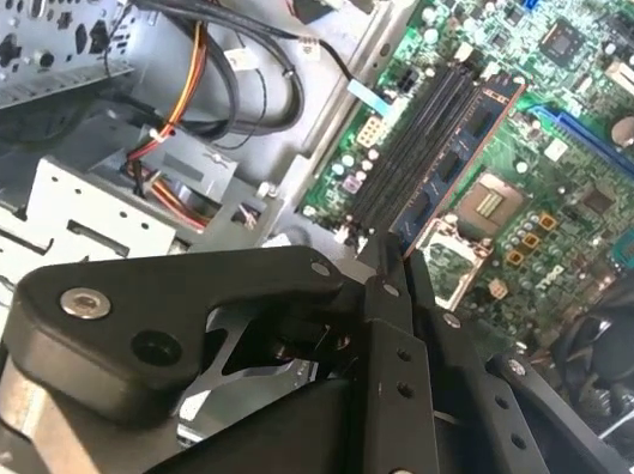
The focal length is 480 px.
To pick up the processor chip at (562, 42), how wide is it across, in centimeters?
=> ~2.3 centimeters.
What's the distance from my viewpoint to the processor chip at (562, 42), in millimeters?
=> ~300 millimeters.
